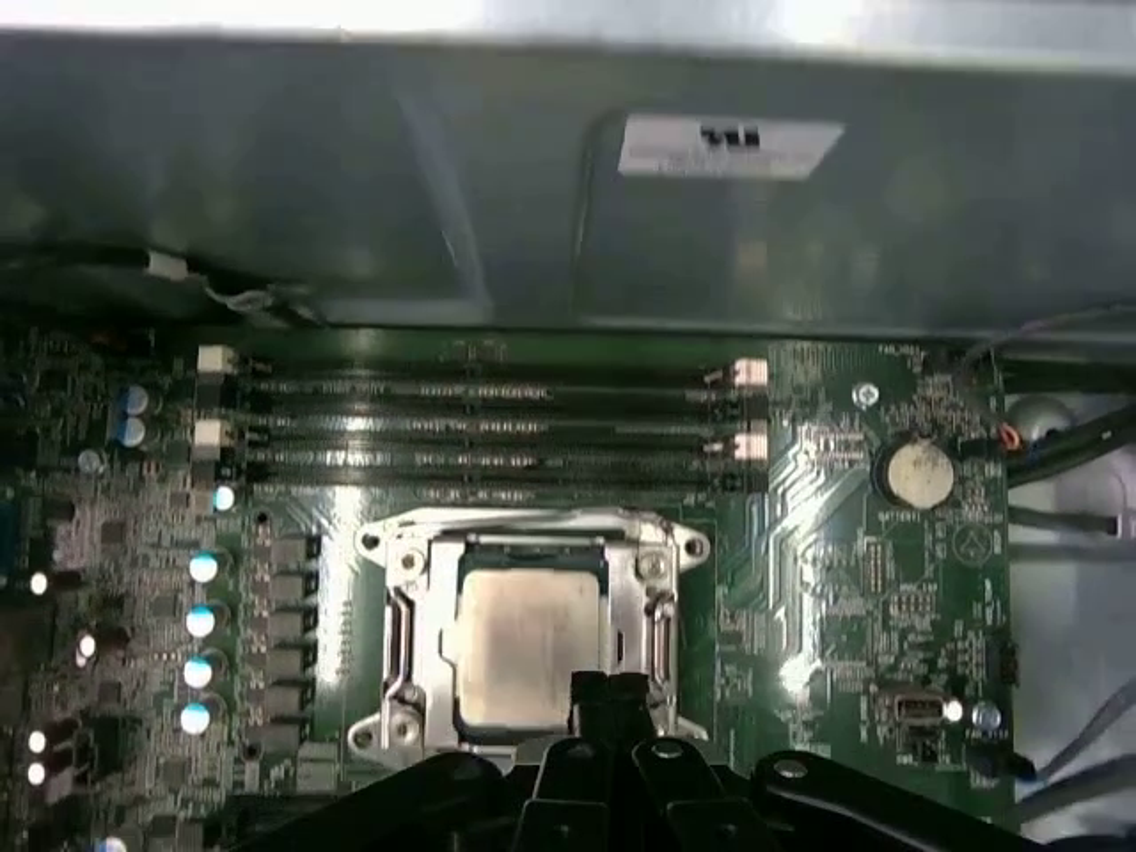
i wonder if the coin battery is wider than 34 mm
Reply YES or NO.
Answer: NO
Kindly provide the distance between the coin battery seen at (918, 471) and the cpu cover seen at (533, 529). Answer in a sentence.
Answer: The coin battery and the cpu cover are 114 mm apart.
